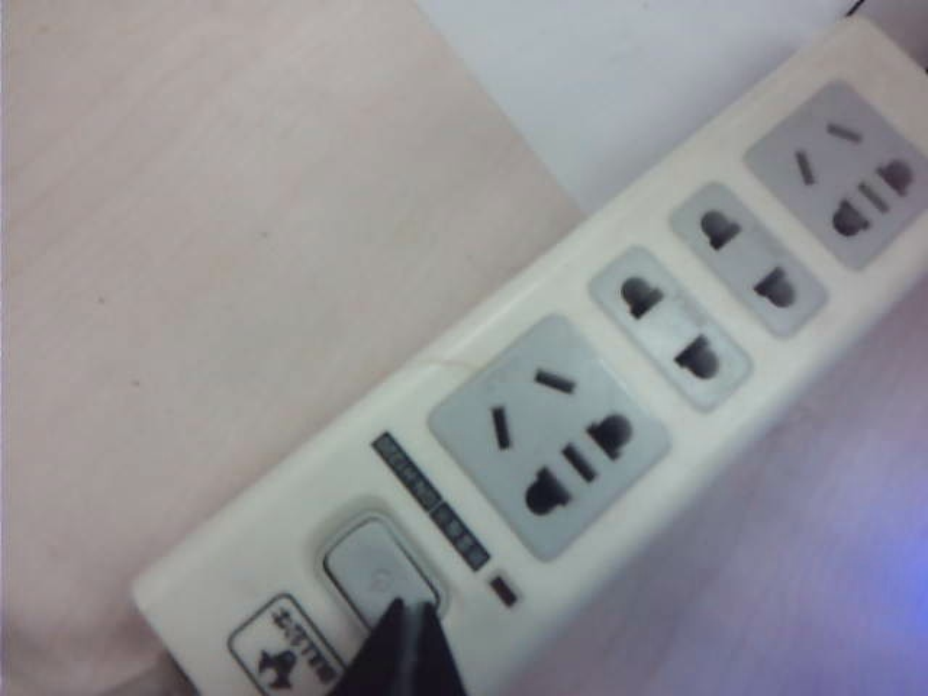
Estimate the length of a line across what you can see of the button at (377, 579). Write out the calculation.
Physical span ~ 1.2 cm
Edge pixels: (349, 601), (407, 557)
Span in pixels = sqrt((407 - 349)**2 + (601 - 557)**2) = 73 px
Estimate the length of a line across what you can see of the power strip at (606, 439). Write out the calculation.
Physical span ~ 5.3 cm
Edge pixels: (494, 296), (670, 519)
Span in pixels = sqrt((670 - 494)**2 + (519 - 296)**2) = 284 px
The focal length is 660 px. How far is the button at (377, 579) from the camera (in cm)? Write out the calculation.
Distance = focal length * physical span / span in pixels = 660 * 1.2 / 73 = 10.8 cm
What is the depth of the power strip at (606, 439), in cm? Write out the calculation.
Distance = focal length * physical span / span in pixels = 660 * 5.3 / 284 = 12.3 cm
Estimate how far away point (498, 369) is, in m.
0.124
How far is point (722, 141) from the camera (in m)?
0.143
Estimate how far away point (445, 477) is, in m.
0.120
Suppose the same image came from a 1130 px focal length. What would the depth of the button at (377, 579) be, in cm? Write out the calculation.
Distance = focal length * physical span / span in pixels = 1130 * 1.2 / 73 = 18.6 cm
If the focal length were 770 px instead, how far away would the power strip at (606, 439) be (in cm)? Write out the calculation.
Distance = focal length * physical span / span in pixels = 770 * 5.3 / 284 = 14.4 cm
